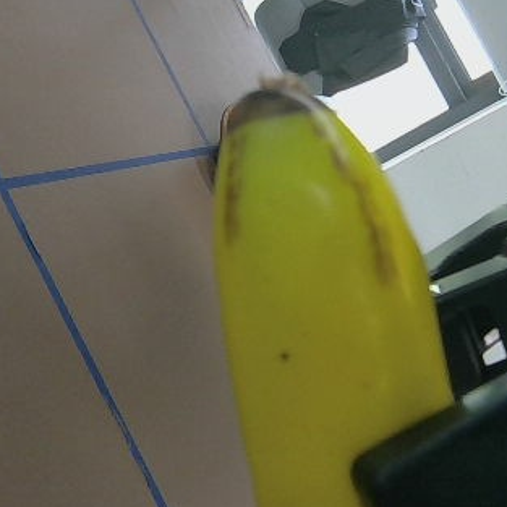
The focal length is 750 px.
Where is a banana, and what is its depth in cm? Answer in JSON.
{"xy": [328, 303], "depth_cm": 12.5}
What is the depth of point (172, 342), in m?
0.756
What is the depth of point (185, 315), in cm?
79.6
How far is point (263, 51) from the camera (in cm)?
136.0
